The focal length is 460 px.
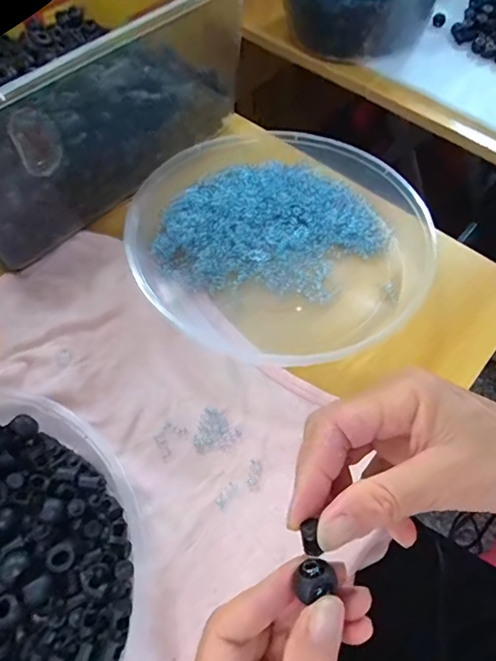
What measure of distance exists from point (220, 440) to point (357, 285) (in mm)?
165

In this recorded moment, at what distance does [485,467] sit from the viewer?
0.183 metres

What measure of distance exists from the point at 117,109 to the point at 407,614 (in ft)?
1.498

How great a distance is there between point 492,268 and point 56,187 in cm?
35.3

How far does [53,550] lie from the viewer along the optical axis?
10.43 inches

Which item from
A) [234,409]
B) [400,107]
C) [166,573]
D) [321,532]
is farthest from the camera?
[400,107]

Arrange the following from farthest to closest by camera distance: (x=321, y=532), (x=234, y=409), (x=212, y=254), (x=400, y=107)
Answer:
(x=400, y=107) > (x=212, y=254) > (x=234, y=409) > (x=321, y=532)

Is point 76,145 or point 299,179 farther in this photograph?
point 299,179

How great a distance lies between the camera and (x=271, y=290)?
367 millimetres

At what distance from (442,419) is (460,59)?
612 millimetres

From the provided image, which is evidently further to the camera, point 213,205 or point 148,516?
point 213,205

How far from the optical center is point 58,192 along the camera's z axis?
0.356 m

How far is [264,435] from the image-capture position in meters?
0.309

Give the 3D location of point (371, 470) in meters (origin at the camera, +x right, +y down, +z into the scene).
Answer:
(0.065, 0.073, 0.235)

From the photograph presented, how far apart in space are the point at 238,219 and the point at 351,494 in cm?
26.5

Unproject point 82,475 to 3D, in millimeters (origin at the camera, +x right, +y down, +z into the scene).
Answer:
(-99, 88, 287)

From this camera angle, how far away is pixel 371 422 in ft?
0.637

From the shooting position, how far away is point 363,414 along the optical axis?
0.195 metres

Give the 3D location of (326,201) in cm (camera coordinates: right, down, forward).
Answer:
(6.9, -11.2, 40.1)

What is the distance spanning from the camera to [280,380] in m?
0.329

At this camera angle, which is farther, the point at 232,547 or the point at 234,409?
the point at 234,409

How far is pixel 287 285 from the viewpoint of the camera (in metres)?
0.367

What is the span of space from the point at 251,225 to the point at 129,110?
0.122m
